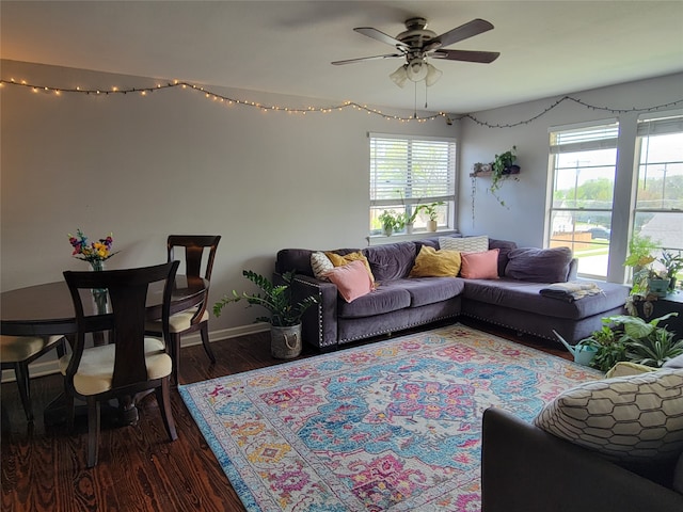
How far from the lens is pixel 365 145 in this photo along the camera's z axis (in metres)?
5.02

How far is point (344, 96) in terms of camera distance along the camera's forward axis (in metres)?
4.57

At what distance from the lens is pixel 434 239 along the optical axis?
5.38 metres

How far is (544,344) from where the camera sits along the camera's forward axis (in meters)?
4.04

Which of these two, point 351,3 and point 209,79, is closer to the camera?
point 351,3

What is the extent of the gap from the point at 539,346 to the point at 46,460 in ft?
12.6

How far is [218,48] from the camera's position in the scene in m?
2.96

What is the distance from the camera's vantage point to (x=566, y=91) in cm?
452

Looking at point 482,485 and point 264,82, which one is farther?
point 264,82

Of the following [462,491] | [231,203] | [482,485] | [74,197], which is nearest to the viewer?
[482,485]

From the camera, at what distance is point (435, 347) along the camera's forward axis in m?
3.95

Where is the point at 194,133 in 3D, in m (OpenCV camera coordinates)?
(-1.36, -1.14, 3.98)

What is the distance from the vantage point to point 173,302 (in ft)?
8.66

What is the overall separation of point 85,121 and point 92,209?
72cm

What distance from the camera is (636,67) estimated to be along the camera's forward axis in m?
3.64

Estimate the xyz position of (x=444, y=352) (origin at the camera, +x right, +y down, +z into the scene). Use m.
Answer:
(0.92, 0.86, 3.81)

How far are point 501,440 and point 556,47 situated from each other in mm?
2835

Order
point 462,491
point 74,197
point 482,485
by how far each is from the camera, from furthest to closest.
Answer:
point 74,197, point 462,491, point 482,485

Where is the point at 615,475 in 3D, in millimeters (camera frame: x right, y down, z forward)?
(738, 591, 1155)

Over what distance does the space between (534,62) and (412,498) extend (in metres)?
3.26

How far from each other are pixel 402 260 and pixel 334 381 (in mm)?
2091

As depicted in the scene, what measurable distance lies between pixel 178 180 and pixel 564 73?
11.7 feet
